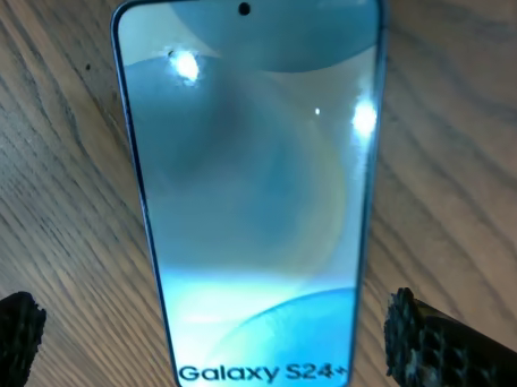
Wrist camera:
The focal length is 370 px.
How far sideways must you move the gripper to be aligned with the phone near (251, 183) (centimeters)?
1.1 centimeters right

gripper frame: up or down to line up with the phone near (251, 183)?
up

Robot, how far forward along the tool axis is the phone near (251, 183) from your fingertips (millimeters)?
35 millimeters

